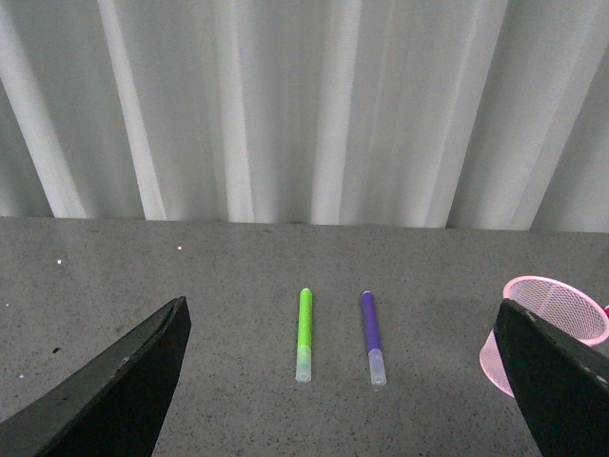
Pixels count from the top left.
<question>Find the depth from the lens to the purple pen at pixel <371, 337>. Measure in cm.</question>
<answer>43.6</answer>
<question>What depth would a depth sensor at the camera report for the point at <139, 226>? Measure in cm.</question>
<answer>64.5</answer>
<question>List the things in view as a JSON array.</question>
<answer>["green marker", "purple marker", "pink mesh container", "curtain", "black gripper fingers"]</answer>
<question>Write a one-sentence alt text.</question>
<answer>A green marker and a purple marker lie on a speckled dark grey surface near a pink mesh container, with a pale curtain behind.</answer>
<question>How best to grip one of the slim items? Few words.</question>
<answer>Across its narrow middle, from above</answer>
